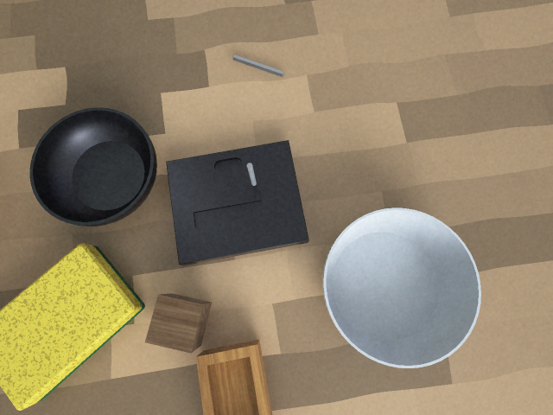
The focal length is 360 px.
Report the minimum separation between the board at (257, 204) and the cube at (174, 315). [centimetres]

2 cm

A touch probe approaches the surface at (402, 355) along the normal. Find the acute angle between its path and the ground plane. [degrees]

13 deg

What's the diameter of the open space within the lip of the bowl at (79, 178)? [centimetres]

9 cm

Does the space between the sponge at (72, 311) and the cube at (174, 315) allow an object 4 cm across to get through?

Nope

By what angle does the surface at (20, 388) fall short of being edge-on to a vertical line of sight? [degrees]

90 deg

